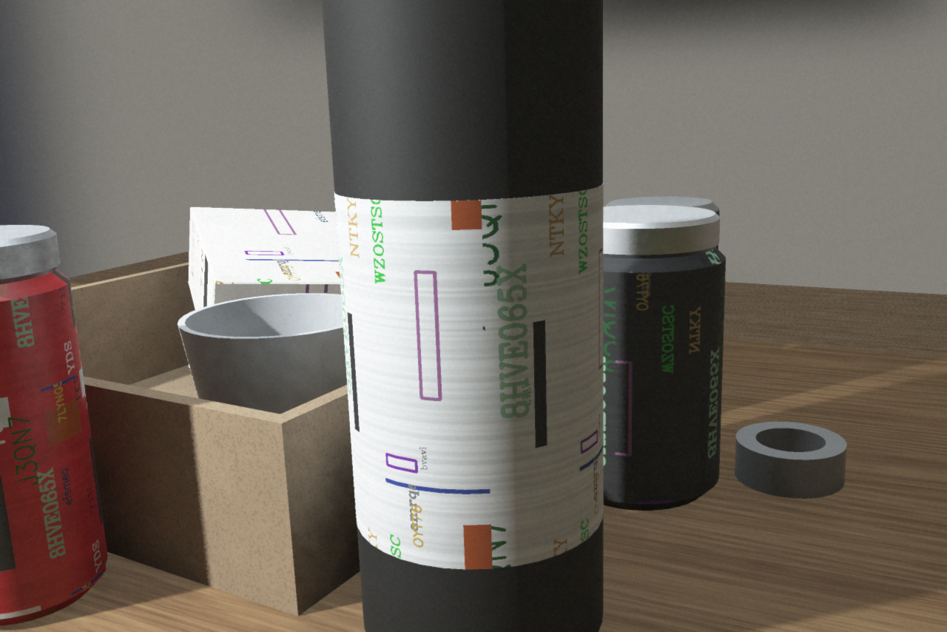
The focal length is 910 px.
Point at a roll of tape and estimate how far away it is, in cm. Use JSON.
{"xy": [789, 466], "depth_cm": 41.7}
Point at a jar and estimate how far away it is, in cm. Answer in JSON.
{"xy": [661, 354], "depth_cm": 38.9}
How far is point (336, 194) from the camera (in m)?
0.29
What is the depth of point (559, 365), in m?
0.28
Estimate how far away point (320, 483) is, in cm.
34.1
